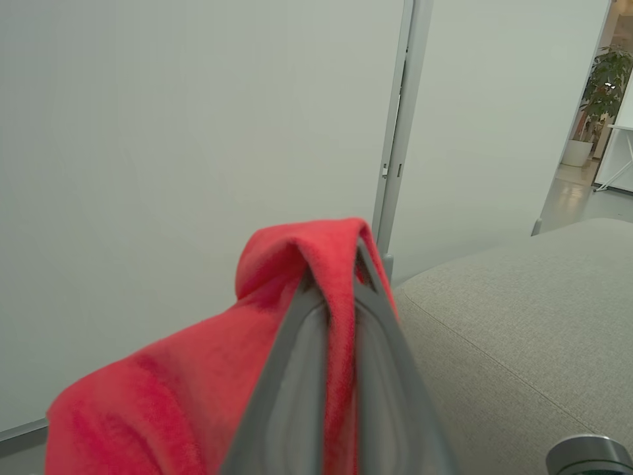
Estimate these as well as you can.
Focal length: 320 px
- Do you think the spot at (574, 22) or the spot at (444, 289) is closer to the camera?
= spot at (444, 289)
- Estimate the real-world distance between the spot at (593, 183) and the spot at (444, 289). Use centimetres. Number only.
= 421.2
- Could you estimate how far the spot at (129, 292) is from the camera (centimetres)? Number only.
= 56.1
